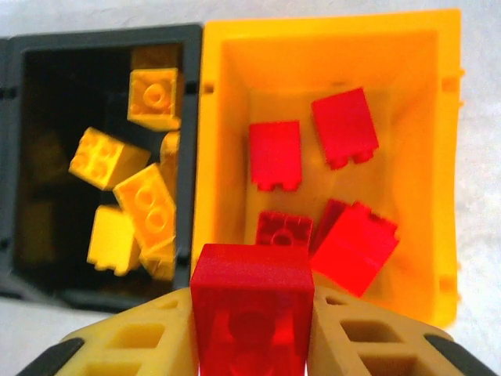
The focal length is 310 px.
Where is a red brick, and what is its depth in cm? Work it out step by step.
Location: (252, 294)
Endpoints: (192, 309), (311, 309)
Apparent span = 311 - 192 = 119 px
True span: about 3.0 cm
Depth = focal length * true span / apparent span = 310 * 3.0 / 119 = 7.8 cm
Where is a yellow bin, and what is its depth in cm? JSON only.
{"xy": [329, 23], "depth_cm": 14.5}
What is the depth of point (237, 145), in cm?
19.1
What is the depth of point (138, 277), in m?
0.229
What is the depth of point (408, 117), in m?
0.174
